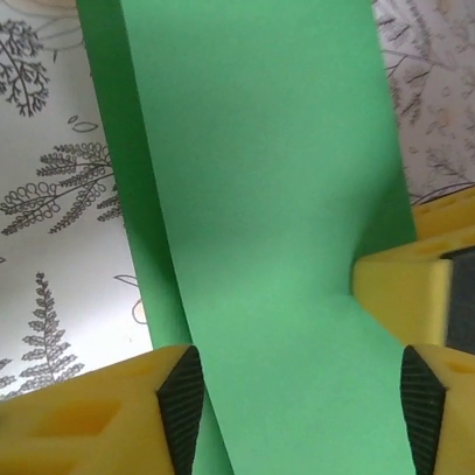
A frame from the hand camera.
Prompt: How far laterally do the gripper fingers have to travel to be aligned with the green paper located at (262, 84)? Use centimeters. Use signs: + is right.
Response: -1.1

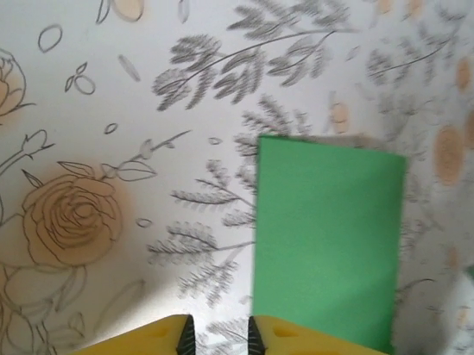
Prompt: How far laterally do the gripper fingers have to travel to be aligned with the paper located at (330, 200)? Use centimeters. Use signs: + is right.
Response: 5.0

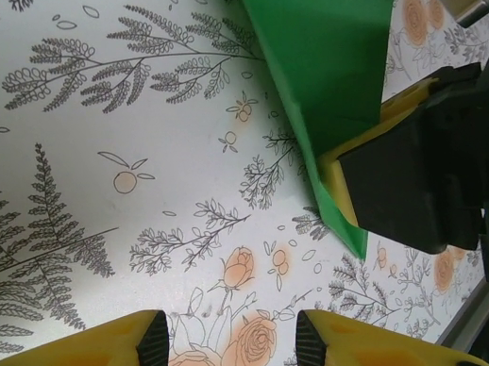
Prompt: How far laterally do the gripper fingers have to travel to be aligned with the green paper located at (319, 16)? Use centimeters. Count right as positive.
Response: 3.7

